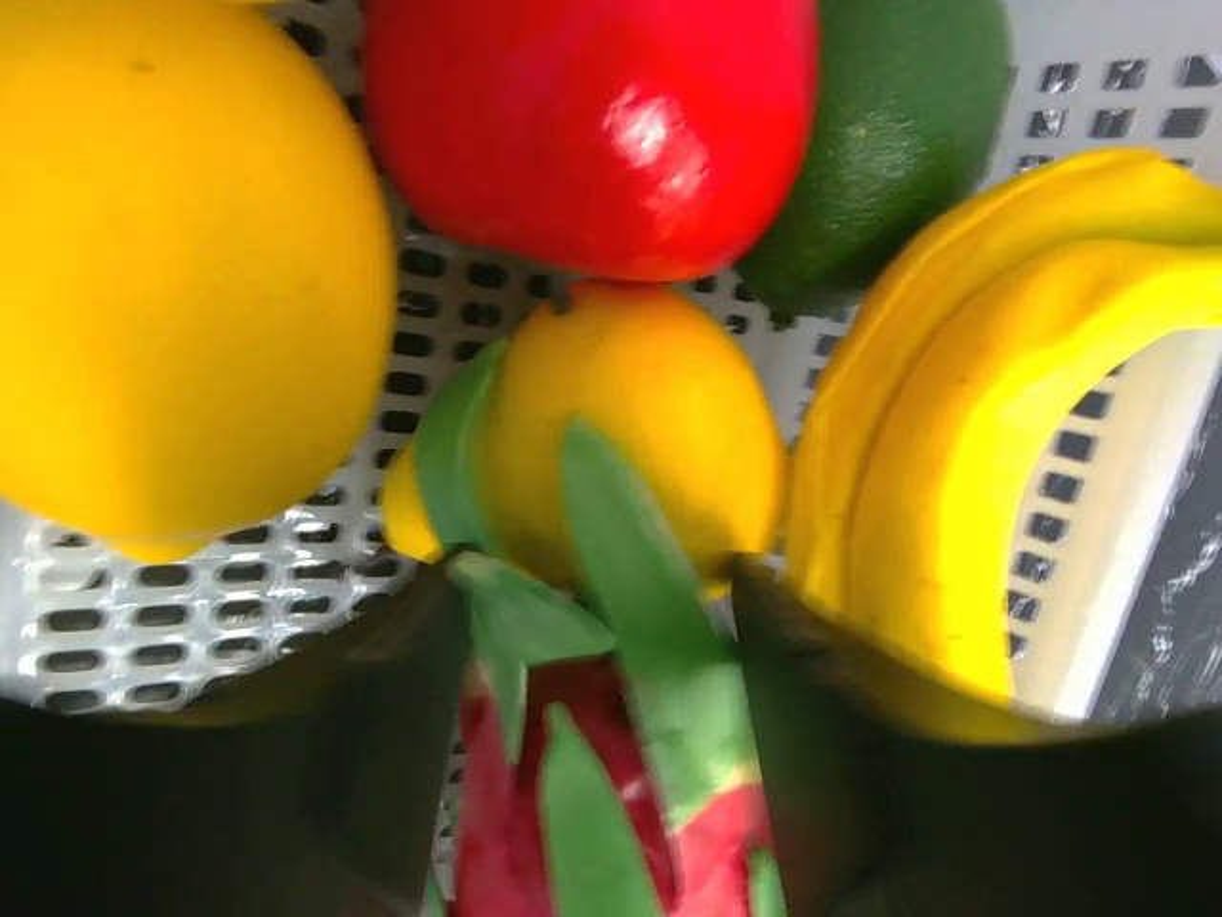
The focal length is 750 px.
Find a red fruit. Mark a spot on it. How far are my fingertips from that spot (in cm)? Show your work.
Where the fingertips would meet: pixel (604, 562), depth ≈ 14.9 cm
Red fruit: pixel (604, 138), depth ≈ 11.2 cm
Forward = object depth - fingertip depth = 11.2 - 14.9 = -3.7 cm
Right of the fingertips ≈ 0.0 cm
Down from the fingertips ≈ -6.9 cm
Distance = √(forward² + right² + down²) = √((-3.7)² + 0.0² + (-6.9)²) = 7.8 cm
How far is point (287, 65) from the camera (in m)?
0.10
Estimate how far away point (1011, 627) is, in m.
0.19
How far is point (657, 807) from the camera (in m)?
0.14
